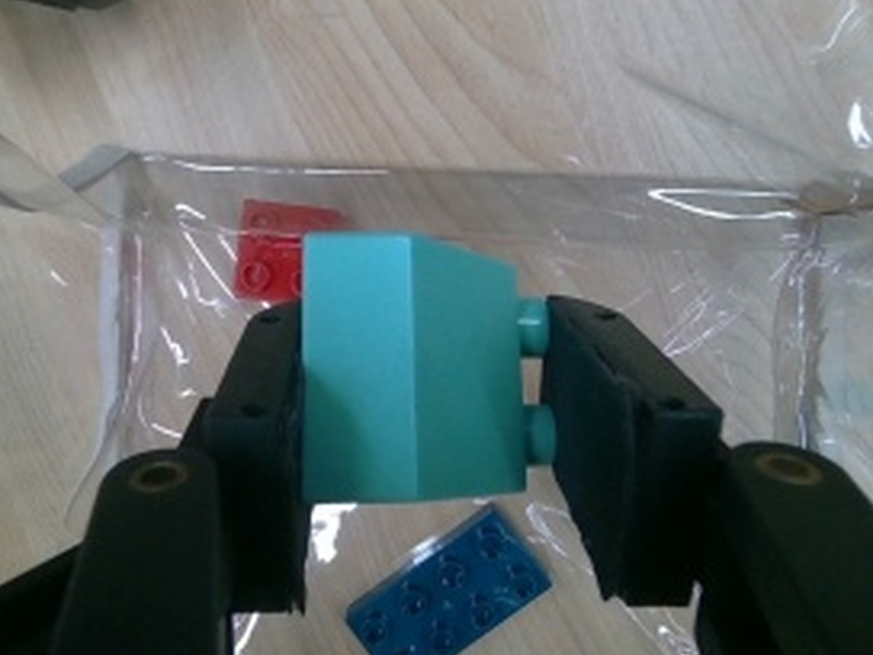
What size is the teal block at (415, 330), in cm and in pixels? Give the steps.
Physical span: about 3.2 cm
Edge pixels: (415, 235), (415, 499)
Apparent span = 499 - 235 = 264 px
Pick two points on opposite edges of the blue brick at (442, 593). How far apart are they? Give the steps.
Physical span: about 3.3 cm
Edge pixels: (418, 559), (476, 640)
Apparent span = sqrt((476 - 418)^2 + (640 - 559)^2) = 100 px
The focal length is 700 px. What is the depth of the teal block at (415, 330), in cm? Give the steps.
Depth = focal length * physical span / apparent span = 700 * 3.2 / 264 = 8.5 cm
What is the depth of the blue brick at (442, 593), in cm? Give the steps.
Depth = focal length * physical span / apparent span = 700 * 3.3 / 100 = 23.1 cm
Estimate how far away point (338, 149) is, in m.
0.24
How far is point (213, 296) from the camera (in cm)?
24.3
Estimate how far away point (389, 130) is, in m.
0.24
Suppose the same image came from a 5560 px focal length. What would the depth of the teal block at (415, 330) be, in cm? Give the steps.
Depth = focal length * physical span / apparent span = 5560 * 3.2 / 264 = 67.4 cm
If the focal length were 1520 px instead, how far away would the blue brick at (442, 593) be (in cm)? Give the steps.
Depth = focal length * physical span / apparent span = 1520 * 3.3 / 100 = 50.2 cm
